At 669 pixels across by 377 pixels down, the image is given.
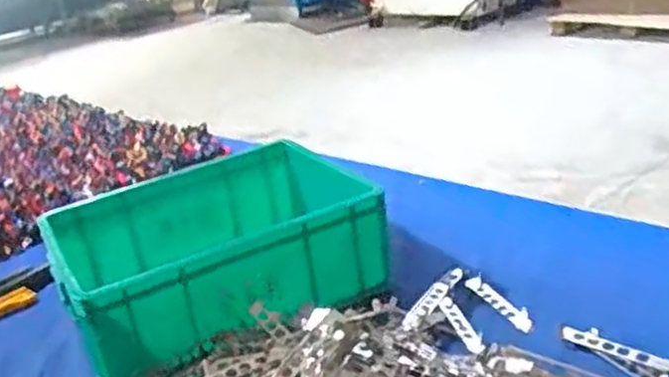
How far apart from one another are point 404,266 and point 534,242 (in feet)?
0.78

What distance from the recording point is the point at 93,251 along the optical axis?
106.9 cm

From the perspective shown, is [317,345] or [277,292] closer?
[317,345]

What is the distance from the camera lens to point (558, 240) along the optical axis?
1142 millimetres

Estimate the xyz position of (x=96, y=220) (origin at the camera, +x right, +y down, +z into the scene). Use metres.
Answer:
(-0.352, 0.047, 1.059)

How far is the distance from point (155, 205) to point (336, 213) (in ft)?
1.04

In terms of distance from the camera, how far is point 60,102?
2.37 meters

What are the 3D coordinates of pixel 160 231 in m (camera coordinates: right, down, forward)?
(-0.273, 0.067, 1.131)

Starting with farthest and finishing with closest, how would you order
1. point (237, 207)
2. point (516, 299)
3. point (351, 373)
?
point (237, 207) → point (516, 299) → point (351, 373)

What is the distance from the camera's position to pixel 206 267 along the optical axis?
0.85 m

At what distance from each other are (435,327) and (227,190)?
0.44 meters

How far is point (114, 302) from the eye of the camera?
31.50 inches

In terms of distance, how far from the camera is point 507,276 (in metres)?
1.02

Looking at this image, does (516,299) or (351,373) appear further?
(516,299)

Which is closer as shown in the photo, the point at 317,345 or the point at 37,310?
the point at 317,345

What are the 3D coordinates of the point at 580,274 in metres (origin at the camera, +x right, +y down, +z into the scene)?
(0.335, 0.118, 1.033)

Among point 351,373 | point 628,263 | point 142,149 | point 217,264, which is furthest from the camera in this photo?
point 142,149

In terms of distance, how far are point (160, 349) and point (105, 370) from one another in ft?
0.23

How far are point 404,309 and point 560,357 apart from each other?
0.653 feet

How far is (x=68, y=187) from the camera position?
4.960 ft

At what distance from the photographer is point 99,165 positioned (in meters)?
1.69

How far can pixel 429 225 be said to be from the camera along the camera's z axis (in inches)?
45.32

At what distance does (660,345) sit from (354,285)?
36.0cm
